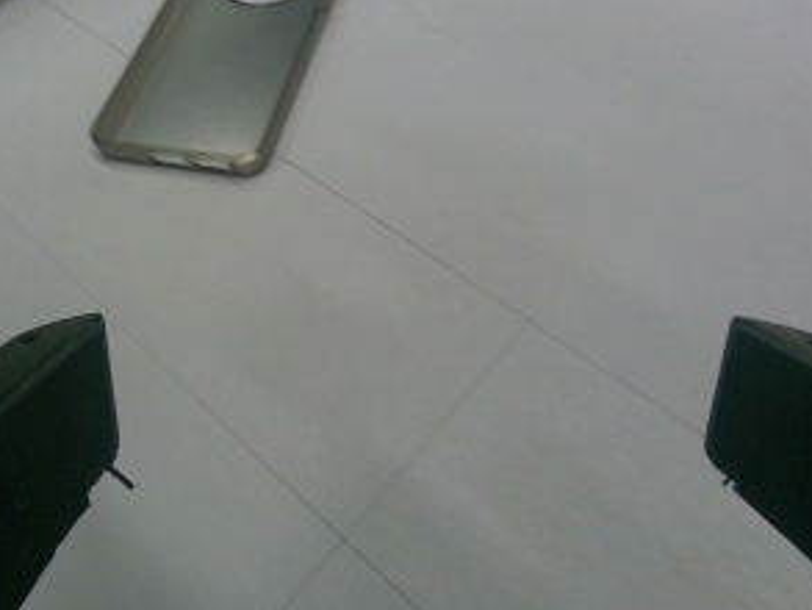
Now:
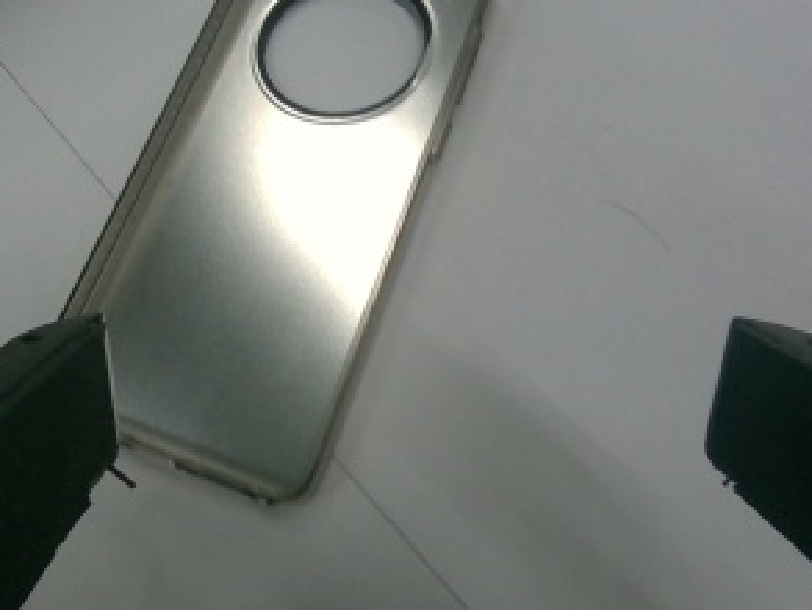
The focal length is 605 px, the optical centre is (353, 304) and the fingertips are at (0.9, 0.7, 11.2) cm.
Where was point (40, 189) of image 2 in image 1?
[81, 61]
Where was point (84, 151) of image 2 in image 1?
[109, 38]
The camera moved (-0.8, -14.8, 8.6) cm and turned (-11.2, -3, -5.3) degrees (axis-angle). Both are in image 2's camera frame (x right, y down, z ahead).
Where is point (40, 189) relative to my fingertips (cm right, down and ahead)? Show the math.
Match in image 1: (81, 61)
Lens distortion: small
Corrected for the turn = (81, 61) rotated by (11.2, 3, 5.3) degrees = (122, -108)
Disparity in y = -108 − 189 = -297 px
Pixels from centre = -108 − 304 = -412 px
Depth = (focal length × move down − pixels from centre × move ahead) / disparity = (605 × (-14.8) − (-412) × 8.6) / (-297) = (-8954 − (-3543.2)) / (-297) = -5410.8 / (-297) = 18.2 cm
Right of the camera = (x − centre x) × depth / focal length = (40 − 353) × 18.2 / 605 = -9.4 cm
Down from the camera = (y − centre y) × depth / focal length = (189 − 304) × 18.2 / 605 = -3.5 cm
Offset = (right, down, depth) − fingertips = (-9.4, -3.5, 18.2) − (0.9, 0.7, 11.2) = (-10.3, -4.2, 7.0) cm
If I closed now, would that point be between the fingertips? no
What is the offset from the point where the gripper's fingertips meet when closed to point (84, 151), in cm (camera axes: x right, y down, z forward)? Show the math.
Match in image 1: (109, 38)
Lens distortion: small
Corrected for the turn = (109, 38) rotated by (11.2, 3, 5.3) degrees = (152, -134)
Disparity in y = -134 − 151 = -285 px
Pixels from centre = -134 − 304 = -438 px
Depth = (focal length × move down − pixels from centre × move ahead) / disparity = (605 × (-14.8) − (-438) × 8.6) / (-285) = (-8954 − (-3766.8)) / (-285) = -5187.2 / (-285) = 18.2 cm
Right of the camera = (x − centre x) × depth / focal length = (84 − 353) × 18.2 / 605 = -8.1 cm
Down from the camera = (y − centre y) × depth / focal length = (151 − 304) × 18.2 / 605 = -4.6 cm
Offset = (right, down, depth) − fingertips = (-8.1, -4.6, 18.2) − (0.9, 0.7, 11.2) = (-9.0, -5.3, 7.0) cm
If I closed now, would that point be between the fingertips? no
